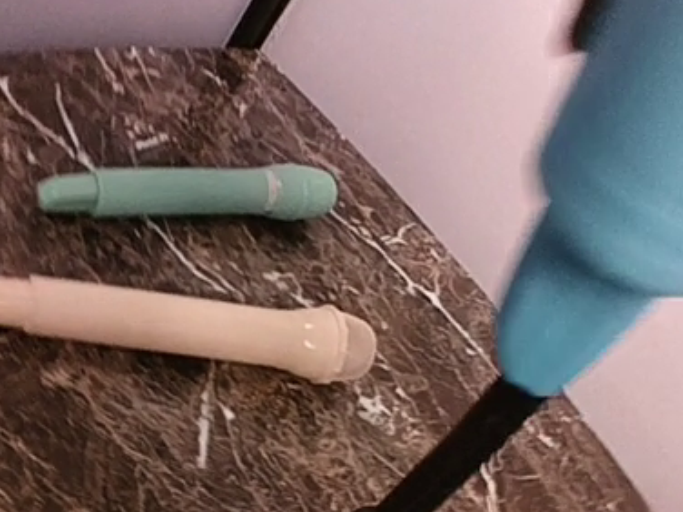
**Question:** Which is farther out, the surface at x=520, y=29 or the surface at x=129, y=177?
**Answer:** That would be the surface at x=520, y=29.

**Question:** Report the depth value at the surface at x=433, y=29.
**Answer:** Approximately 61.8 cm.

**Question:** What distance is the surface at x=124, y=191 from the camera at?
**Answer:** I'd estimate 38.0 cm.

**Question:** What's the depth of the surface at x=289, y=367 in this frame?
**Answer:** I'd estimate 37.0 cm.

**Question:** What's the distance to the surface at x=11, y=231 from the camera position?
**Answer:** Its depth is about 33.9 cm.

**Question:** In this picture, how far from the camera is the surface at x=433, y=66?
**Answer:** I'd estimate 62.8 cm.

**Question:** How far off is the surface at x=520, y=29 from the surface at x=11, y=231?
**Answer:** Approximately 48.2 cm.

